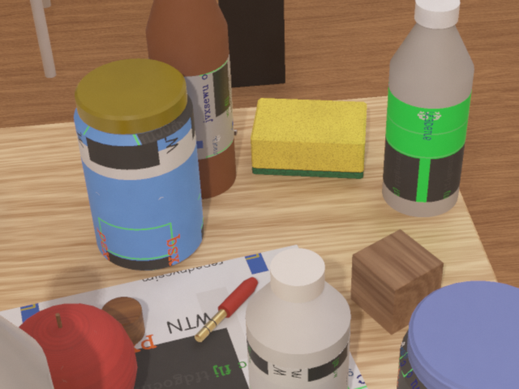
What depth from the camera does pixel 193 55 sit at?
0.688 meters

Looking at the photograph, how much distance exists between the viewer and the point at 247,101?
233.7 cm

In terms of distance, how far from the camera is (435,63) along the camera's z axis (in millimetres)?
668

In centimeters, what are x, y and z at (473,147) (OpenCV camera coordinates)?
(47.8, -10.6, 216.6)

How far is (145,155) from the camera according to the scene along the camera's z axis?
637mm

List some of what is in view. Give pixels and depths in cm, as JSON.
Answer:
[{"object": "sponge", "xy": [309, 138], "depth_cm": 76.7}, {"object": "block", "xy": [393, 279], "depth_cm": 63.3}]

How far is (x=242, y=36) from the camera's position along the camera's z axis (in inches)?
90.35

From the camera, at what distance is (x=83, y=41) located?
258.5cm

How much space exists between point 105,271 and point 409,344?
31.3 cm

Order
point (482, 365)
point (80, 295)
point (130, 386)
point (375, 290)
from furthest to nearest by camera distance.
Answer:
point (80, 295) → point (375, 290) → point (130, 386) → point (482, 365)

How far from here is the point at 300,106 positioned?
80.2cm

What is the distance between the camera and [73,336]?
1.841 ft

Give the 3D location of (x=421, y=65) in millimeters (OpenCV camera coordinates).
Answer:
(112, -90, 671)

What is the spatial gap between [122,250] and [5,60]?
1.956 metres

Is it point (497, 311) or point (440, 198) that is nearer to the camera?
point (497, 311)

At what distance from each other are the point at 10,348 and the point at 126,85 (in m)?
0.272

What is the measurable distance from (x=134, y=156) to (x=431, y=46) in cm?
21.7

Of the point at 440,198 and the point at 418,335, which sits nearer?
the point at 418,335
